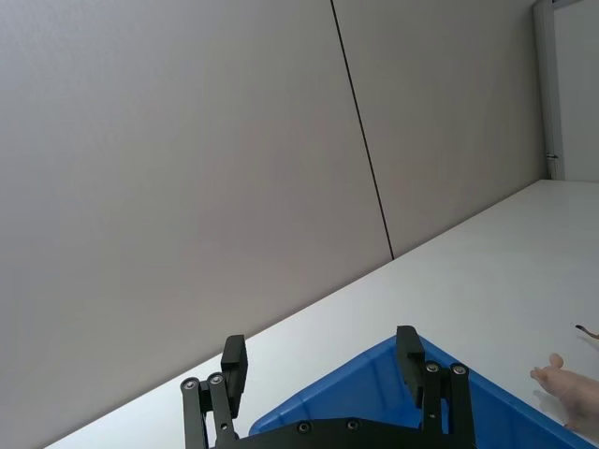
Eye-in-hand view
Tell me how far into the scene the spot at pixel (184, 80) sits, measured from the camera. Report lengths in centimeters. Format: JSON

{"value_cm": 46.4}

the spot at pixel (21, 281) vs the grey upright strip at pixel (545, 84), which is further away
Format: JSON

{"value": "grey upright strip at pixel (545, 84)"}

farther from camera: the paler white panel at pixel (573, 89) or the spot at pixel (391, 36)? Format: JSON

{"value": "paler white panel at pixel (573, 89)"}

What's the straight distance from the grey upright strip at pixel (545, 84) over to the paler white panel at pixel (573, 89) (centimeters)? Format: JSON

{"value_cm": 5.3}

